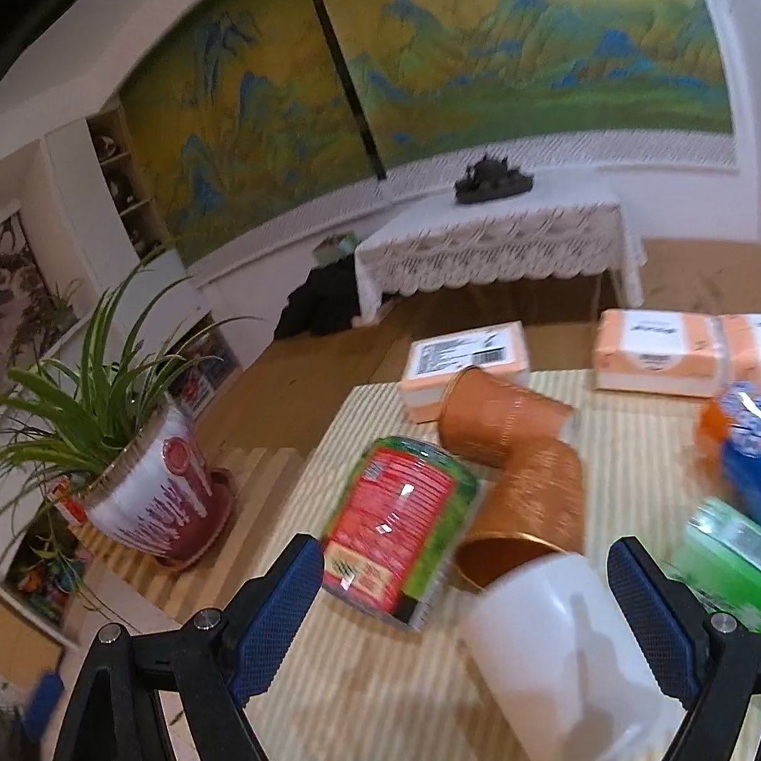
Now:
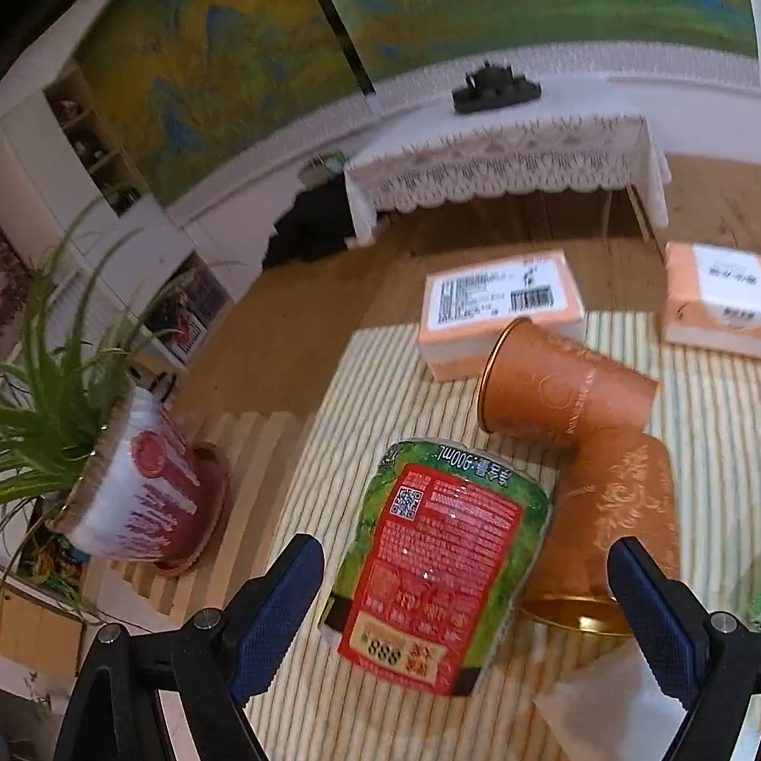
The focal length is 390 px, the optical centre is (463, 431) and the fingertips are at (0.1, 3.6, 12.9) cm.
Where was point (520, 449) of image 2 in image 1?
[468, 459]
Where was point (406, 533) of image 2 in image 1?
[372, 489]
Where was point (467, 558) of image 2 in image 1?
[412, 508]
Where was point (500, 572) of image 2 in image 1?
[435, 522]
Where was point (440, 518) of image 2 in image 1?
[396, 479]
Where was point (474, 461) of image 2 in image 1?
[424, 447]
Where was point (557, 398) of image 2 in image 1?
[492, 418]
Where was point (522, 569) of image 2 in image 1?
[455, 528]
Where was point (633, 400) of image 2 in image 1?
[551, 418]
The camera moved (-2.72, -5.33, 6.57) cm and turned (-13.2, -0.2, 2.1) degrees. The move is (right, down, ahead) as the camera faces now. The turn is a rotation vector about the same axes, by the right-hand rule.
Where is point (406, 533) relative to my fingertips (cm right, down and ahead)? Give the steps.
Same point in image 1: (372, 489)
Lens distortion: small
With the camera's turn undone = (372, 489) rotated by (13.2, 0.2, -2.1) degrees = (375, 402)
Disparity in y = 402 - 533 = -131 px
Pixels from centre = 402 - 431 = -29 px
Depth = (focal length * move down - pixels from centre * move ahead) / disparity = (390 * (-5.33) - (-29) * 6.57) / (-131) = (-2078.7 - (-190.53)) / (-131) = -1888.17 / (-131) = 14.4 cm
Right of the camera ~ -2.2 cm
Down from the camera ~ 3.9 cm
Offset = (right, down, depth) - fingertips = (-2.2, 3.9, 14.4) - (0.1, 3.6, 12.9) = (-2.3, 0.3, 1.5) cm
Between the fingers? maybe
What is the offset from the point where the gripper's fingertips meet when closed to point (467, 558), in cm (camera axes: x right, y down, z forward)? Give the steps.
Same point in image 1: (412, 508)
Lens distortion: small
With the camera's turn undone = (412, 508) rotated by (13.2, 0.2, -2.1) degrees = (416, 419)
Disparity in y = 419 - 558 = -139 px
Pixels from centre = 419 - 431 = -12 px
Depth = (focal length * move down - pixels from centre * move ahead) / disparity = (390 * (-5.33) - (-12) * 6.57) / (-139) = (-2078.7 - (-78.84)) / (-139) = -1999.86 / (-139) = 14.4 cm
Right of the camera = (x - centre x) * depth / focal length = (467 - 463) * 14.4 / 390 = 0.1 cm
Down from the camera = (y - centre y) * depth / focal length = (558 - 431) * 14.4 / 390 = 4.7 cm
Offset = (right, down, depth) - fingertips = (0.1, 4.7, 14.4) - (0.1, 3.6, 12.9) = (0.0, 1.1, 1.5) cm
Between the fingers? maybe
